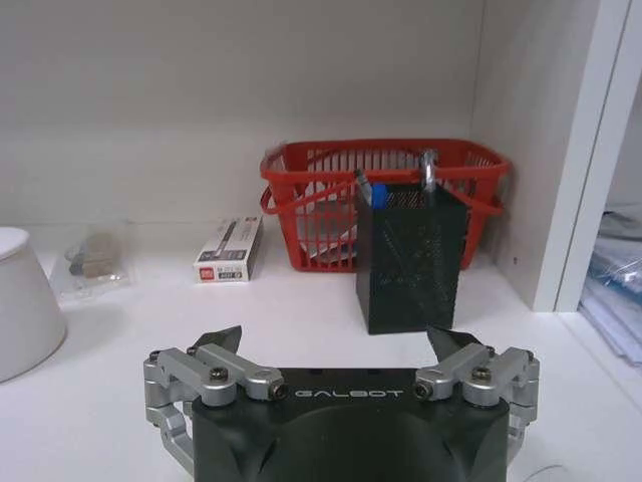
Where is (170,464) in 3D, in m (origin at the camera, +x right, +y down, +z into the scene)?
(-0.084, 0.126, 0.224)

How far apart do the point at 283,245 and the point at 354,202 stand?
5.96 inches

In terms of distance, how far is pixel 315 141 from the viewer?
533 mm

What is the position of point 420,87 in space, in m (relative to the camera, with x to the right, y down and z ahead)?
(0.134, -0.199, 0.500)

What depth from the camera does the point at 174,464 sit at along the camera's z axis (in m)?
0.224

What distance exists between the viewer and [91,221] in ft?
1.971

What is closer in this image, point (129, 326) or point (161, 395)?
point (161, 395)

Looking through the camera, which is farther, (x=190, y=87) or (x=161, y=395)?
(x=190, y=87)

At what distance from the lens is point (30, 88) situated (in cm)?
52.8

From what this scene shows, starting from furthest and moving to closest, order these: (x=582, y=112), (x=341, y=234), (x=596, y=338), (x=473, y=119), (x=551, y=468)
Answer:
(x=473, y=119), (x=341, y=234), (x=596, y=338), (x=582, y=112), (x=551, y=468)

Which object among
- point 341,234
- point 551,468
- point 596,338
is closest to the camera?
point 551,468

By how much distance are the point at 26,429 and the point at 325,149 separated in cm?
42.0

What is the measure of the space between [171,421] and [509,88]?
415 millimetres

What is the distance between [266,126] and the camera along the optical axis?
1.737ft

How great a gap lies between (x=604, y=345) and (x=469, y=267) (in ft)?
0.483

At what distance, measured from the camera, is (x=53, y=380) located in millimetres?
291

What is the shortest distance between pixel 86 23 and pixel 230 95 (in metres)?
0.196

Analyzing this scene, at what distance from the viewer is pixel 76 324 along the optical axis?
1.167 ft

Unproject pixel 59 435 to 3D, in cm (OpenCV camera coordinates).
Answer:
(-16.0, 12.0, 24.4)

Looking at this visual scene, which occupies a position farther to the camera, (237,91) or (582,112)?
(237,91)

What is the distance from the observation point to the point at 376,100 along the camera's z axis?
0.509 metres

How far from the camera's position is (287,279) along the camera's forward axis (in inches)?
16.51

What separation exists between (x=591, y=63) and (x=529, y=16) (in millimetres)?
115
